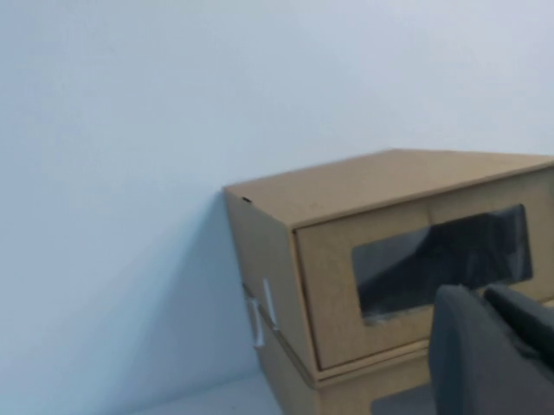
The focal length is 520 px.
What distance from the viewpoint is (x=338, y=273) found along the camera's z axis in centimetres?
44.8

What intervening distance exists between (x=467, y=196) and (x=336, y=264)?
132 millimetres

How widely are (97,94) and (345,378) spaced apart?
47.8 cm

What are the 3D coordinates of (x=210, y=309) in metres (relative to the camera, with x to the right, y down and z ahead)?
(-0.090, 0.142, 0.777)

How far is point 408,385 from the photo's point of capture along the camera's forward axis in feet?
1.57

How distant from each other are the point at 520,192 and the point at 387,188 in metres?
0.12

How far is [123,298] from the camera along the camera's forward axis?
0.74 meters

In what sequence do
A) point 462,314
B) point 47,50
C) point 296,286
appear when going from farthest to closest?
1. point 47,50
2. point 296,286
3. point 462,314

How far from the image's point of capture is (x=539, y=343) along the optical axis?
90mm

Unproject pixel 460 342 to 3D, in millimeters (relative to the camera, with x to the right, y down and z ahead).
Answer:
(33, 23, 93)

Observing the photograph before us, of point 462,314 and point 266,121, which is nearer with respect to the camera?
point 462,314

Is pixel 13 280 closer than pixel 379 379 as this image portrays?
No

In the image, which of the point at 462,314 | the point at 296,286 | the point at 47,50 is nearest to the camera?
the point at 462,314

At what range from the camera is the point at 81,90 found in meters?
0.69

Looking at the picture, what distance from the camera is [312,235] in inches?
17.13

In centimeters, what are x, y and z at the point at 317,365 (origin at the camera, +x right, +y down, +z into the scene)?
(4.0, 13.3, 46.2)

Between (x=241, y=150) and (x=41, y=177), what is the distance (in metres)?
0.27

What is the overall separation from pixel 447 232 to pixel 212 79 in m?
0.40

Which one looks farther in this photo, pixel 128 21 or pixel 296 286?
pixel 128 21

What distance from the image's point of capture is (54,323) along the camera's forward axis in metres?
0.72

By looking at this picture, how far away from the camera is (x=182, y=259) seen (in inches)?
29.66

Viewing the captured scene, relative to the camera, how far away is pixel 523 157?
516 millimetres

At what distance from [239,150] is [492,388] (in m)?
0.68
